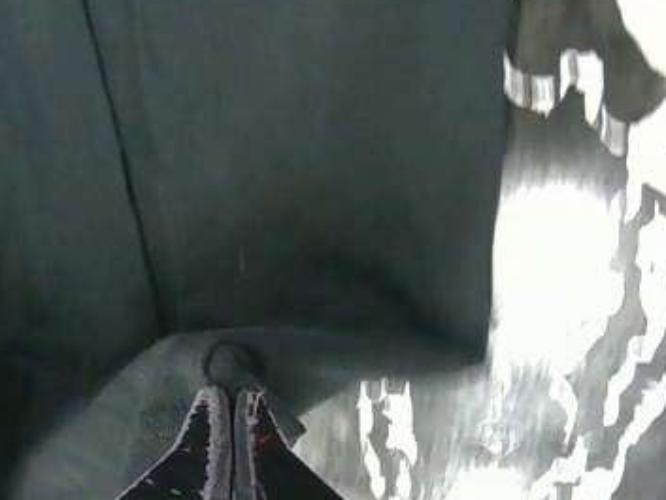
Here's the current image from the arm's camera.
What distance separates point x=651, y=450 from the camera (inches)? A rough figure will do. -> 9
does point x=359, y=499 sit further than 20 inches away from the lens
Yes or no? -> no
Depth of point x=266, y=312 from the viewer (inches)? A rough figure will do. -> 10
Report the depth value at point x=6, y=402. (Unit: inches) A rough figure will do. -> 11
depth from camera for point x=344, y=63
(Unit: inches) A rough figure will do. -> 8
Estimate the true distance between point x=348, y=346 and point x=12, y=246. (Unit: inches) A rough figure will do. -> 5
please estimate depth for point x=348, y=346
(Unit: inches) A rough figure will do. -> 9
